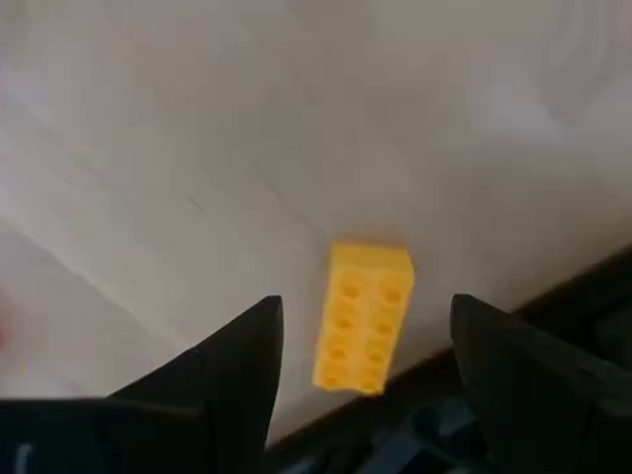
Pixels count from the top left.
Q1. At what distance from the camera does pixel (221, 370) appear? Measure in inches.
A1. 2.6 inches

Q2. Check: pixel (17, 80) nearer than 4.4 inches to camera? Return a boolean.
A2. false

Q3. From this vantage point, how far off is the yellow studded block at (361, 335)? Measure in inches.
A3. 6.8 inches

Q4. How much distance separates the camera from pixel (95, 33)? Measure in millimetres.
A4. 142 millimetres

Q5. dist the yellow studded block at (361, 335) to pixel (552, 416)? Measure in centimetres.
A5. 11.1 centimetres

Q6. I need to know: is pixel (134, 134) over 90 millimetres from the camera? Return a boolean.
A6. true

